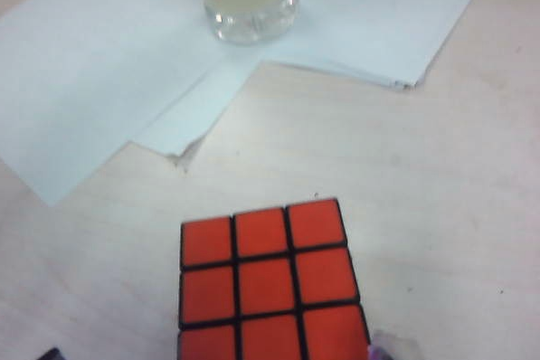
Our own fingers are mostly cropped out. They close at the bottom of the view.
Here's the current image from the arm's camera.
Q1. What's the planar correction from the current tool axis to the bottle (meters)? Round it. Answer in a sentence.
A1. The offset is 0.00 meters to the right and 0.04 meters up.

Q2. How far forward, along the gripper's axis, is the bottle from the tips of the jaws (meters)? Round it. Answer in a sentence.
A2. I'd say 0.22 meters.

